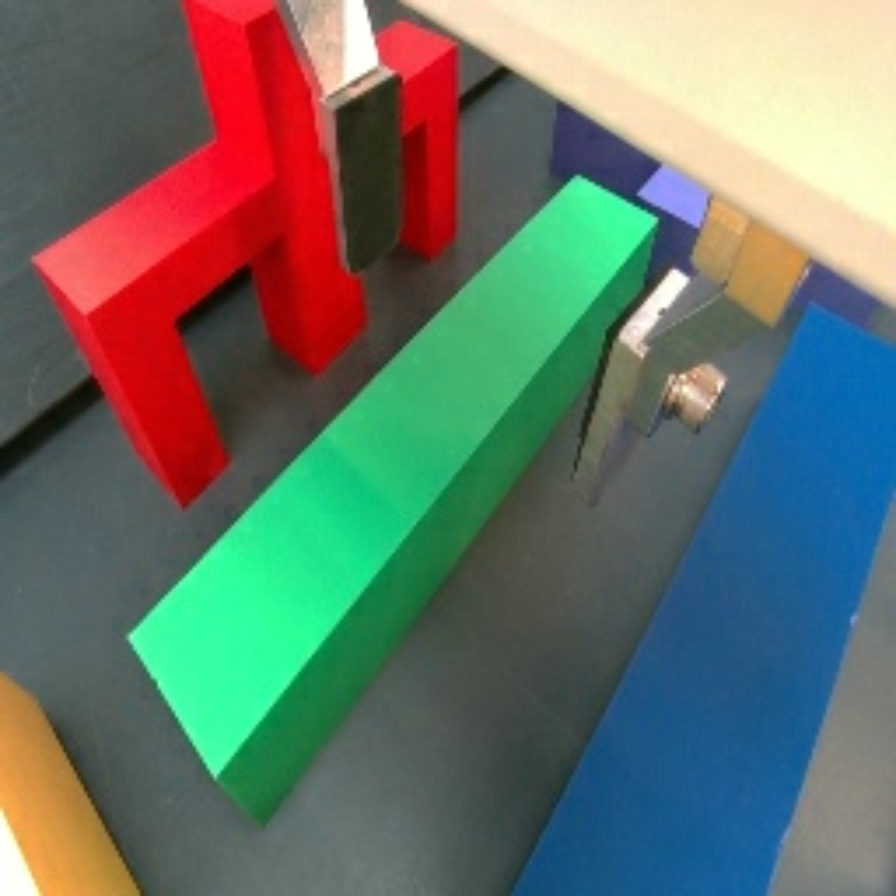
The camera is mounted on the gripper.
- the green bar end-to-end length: 194mm
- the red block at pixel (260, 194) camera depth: 167mm
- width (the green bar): 51mm
